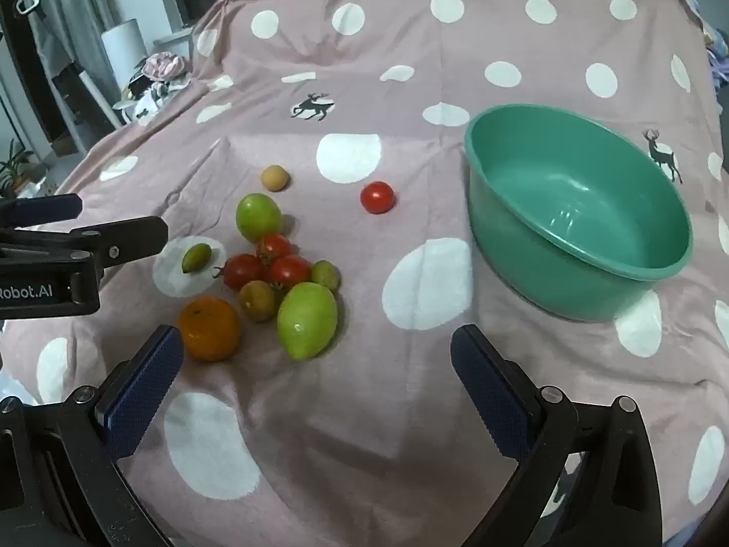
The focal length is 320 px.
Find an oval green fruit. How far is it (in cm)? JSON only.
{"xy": [308, 313], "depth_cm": 17.8}
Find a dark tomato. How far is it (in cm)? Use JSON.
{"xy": [242, 269], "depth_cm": 22.5}
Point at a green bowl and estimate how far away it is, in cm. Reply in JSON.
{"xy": [576, 218], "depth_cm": 22.4}
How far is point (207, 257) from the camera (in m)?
0.261
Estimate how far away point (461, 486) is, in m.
0.103
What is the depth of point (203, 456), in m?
0.140
